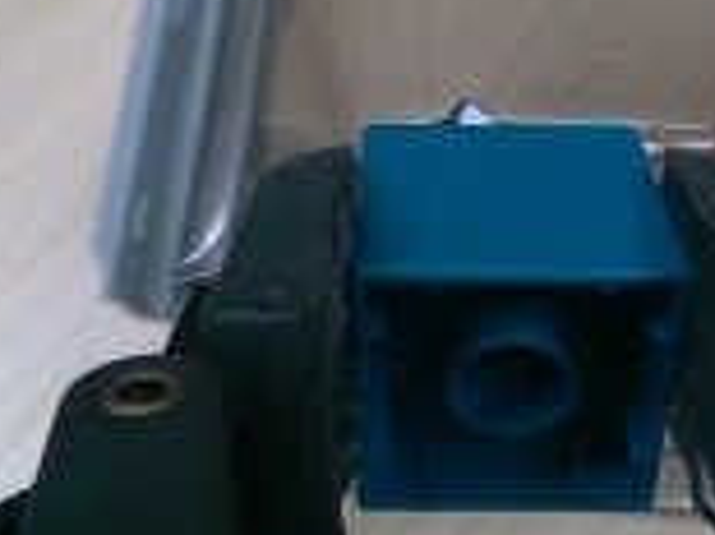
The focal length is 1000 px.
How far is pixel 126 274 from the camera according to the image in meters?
0.20

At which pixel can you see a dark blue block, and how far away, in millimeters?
[509,325], 100 millimeters

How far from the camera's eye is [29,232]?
1.093ft

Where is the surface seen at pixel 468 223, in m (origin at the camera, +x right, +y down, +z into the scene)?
(0.012, -0.005, 0.106)

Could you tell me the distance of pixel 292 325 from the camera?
3.12 inches

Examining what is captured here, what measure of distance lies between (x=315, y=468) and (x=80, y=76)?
301 millimetres

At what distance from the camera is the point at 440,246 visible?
101 millimetres

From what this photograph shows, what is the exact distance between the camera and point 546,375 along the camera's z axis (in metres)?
0.11

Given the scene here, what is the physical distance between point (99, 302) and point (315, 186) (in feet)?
0.76

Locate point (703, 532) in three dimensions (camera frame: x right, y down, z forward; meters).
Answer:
(0.098, 0.075, 0.285)

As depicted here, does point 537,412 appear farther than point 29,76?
No

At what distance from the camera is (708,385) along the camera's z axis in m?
0.09

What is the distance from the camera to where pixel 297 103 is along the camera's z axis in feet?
0.78

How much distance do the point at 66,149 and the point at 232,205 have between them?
0.569 feet

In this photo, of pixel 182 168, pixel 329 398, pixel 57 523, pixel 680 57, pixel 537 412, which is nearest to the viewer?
pixel 57 523

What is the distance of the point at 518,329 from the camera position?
3.93 inches

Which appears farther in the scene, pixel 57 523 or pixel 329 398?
pixel 329 398
